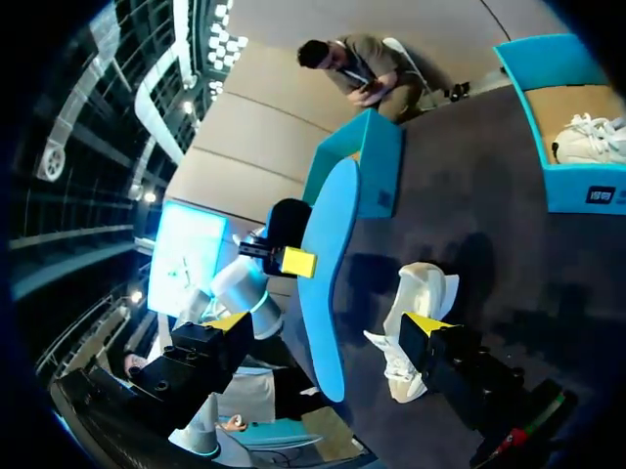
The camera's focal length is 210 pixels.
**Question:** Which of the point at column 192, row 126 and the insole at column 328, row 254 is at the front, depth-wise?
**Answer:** The insole at column 328, row 254

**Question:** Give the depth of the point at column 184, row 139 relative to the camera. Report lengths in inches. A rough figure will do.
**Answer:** Approx. 184 in

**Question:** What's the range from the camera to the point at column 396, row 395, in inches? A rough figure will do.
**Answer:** Approx. 12 in

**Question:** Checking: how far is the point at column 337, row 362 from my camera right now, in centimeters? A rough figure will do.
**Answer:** Approx. 16 cm

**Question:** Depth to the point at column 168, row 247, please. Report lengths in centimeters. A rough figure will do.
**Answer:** Approx. 144 cm

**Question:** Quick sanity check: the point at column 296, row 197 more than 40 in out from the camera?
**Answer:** Yes

